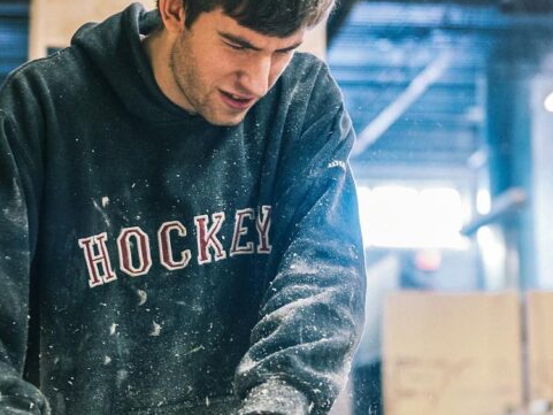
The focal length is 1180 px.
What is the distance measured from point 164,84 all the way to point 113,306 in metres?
0.28

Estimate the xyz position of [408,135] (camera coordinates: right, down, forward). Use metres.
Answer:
(1.56, -0.85, 14.02)

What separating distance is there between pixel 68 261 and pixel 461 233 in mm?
11770

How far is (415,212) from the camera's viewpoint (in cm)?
1420

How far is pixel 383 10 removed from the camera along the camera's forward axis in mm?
8966

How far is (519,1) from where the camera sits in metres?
8.40

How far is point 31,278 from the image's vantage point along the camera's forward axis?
4.67 feet

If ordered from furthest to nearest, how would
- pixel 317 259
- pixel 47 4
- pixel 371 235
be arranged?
pixel 371 235
pixel 47 4
pixel 317 259

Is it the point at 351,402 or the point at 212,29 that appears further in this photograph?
the point at 351,402

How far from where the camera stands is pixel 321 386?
123 cm

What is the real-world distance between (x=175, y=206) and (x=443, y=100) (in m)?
10.7

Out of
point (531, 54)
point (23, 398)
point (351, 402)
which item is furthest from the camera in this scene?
point (531, 54)

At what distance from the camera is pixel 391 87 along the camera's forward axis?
1110 cm

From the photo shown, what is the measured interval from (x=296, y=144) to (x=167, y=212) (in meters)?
0.19

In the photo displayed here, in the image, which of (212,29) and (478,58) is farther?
(478,58)

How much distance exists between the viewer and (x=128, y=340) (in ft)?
4.59

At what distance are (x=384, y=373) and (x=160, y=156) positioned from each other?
6.37 meters

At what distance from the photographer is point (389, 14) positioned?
357 inches

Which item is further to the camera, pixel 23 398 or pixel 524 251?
pixel 524 251

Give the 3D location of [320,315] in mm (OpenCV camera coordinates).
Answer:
(48, 119, 1301)

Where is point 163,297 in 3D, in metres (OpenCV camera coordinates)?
(-0.14, 0.11, 1.42)

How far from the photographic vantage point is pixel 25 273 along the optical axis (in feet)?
4.31

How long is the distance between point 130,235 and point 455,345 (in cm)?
651
